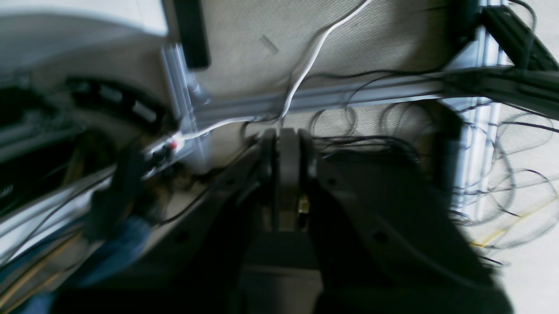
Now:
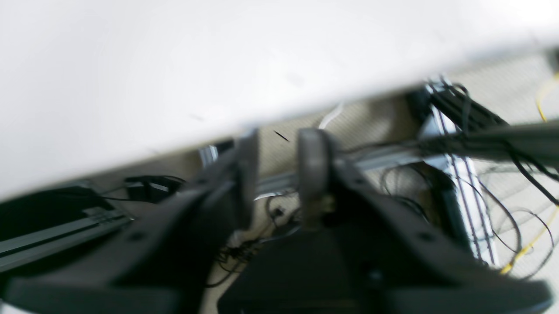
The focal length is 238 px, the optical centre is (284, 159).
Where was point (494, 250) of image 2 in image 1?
[481, 205]
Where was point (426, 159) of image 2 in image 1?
[444, 98]
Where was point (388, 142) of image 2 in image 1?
[405, 71]
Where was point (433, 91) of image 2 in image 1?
[487, 4]
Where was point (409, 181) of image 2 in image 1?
[414, 121]
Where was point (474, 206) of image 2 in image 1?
[478, 160]
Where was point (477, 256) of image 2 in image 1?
[461, 208]
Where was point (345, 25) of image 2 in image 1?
out of view
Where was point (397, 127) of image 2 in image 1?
[422, 50]
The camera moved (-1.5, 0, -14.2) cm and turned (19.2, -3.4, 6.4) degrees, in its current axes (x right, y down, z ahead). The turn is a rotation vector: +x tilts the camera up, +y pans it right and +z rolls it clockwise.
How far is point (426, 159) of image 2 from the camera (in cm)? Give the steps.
In image 1: (444, 98)
Lens distortion: small
Without the rotation = (444, 98) rotated by (-19.2, 3.4, -6.4) degrees = (455, 160)
Disparity in x = 455 - 426 = 29 px
Pixels from centre = 455 - 284 = 171 px
Depth = (focal length × move right - pixels from centre × move ahead) / disparity = (238 × (-1.5) - 171 × (-14.2)) / 29 = (-357 - (-2428.2)) / 29 = 2071.2 / 29 = 71.4 cm
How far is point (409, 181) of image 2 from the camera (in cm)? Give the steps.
In image 1: (414, 121)
Lens distortion: small
Without the rotation = (414, 121) rotated by (-19.2, 3.4, -6.4) degrees = (431, 186)
Disparity in x = 431 - 409 = 22 px
Pixels from centre = 431 - 284 = 147 px
Depth = (focal length × move right - pixels from centre × move ahead) / disparity = (238 × (-1.5) - 147 × (-14.2)) / 22 = (-357 - (-2087.4)) / 22 = 1730.4 / 22 = 78.7 cm
